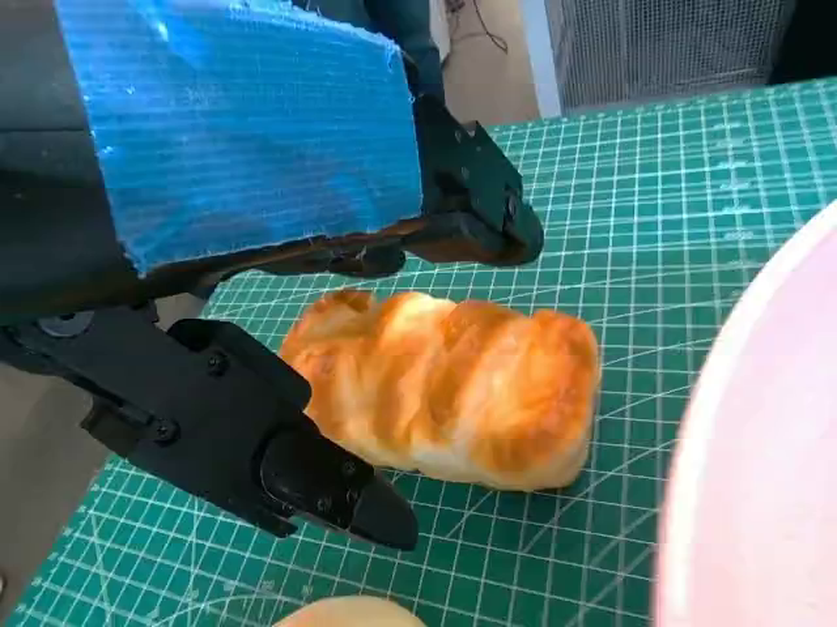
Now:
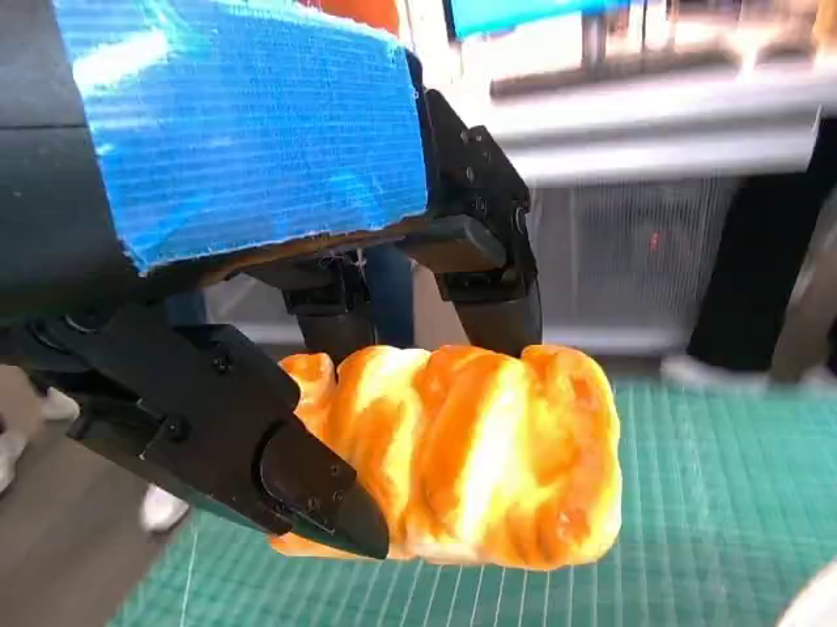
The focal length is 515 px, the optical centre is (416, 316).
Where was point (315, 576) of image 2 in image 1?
hidden
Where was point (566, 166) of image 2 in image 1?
out of view
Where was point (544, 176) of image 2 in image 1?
out of view
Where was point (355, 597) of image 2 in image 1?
hidden
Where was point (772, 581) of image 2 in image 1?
hidden
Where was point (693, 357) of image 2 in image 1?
hidden
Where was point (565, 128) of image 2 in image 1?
out of view
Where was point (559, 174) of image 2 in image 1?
out of view
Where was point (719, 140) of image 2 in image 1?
out of view
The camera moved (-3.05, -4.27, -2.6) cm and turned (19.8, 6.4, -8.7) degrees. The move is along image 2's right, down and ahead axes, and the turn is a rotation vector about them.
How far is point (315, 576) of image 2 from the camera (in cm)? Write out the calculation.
Same point in image 1: hidden, so can't triangulate
Depth ≈ 24.3 cm
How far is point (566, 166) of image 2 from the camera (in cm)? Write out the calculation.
Same point in image 1: out of view, so can't triangulate
Depth ≈ 83.6 cm
